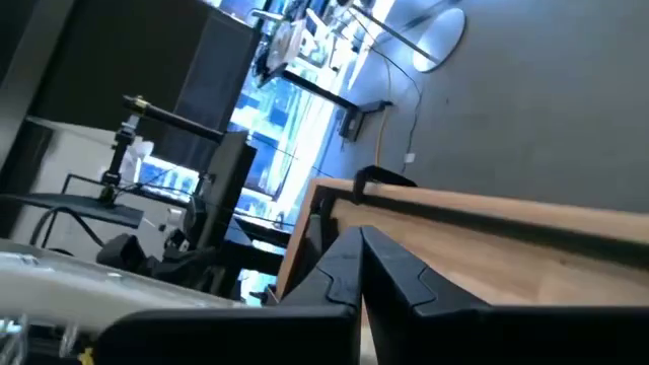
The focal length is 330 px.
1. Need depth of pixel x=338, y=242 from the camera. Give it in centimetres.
That's 9.0 centimetres.
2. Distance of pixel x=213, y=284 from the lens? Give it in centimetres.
About 101.9 centimetres from the camera.
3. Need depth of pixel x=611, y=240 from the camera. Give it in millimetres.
Pixel x=611, y=240 sits about 269 millimetres away.
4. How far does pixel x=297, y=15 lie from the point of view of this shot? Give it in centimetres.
I'd say 207.6 centimetres.
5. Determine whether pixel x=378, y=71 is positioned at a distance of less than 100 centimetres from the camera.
no
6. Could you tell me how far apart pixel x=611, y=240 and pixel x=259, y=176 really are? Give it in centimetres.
Around 315.8 centimetres, point to point.
